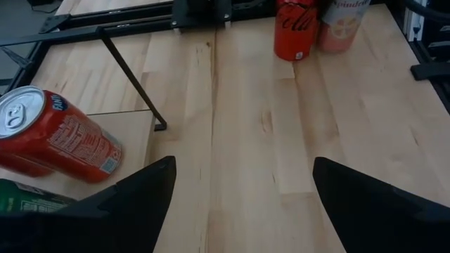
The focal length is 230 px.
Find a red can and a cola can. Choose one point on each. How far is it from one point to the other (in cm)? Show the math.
Red can: pixel (60, 137), depth ≈ 20.7 cm
Cola can: pixel (297, 28), depth ≈ 34.1 cm
Difference in the image plane ≈ 30.4 cm
Depth difference = 34.1 − 20.7 = 13.4 cm
Straight-line distance = √(difference in the image plane² + depth difference²) = √(30.4² + 13.4²) = 33.2 cm
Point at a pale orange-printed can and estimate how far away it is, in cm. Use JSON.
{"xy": [343, 25], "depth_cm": 33.6}
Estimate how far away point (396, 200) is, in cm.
6.4
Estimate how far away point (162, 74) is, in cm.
42.4
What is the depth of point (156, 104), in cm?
39.1
